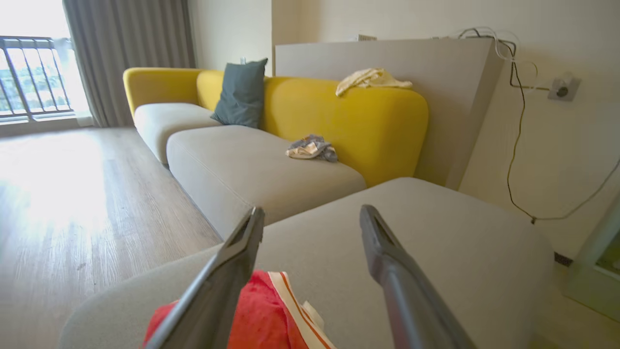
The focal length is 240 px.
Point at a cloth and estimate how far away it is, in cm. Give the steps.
Position in the image: (308, 148)
Edges: (290, 145), (334, 149)
Span in the image = √((334 - 290)² + (149 - 145)²) = 44 px
True span ≈ 18.2 cm
Distance from the camera = focal length · true span / span in the image = 240 · 18.2 / 44 = 99.3 cm
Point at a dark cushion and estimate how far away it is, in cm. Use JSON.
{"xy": [242, 97], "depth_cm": 140.5}
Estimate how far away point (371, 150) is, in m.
0.92
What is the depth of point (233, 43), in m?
2.06
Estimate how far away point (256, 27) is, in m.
1.75
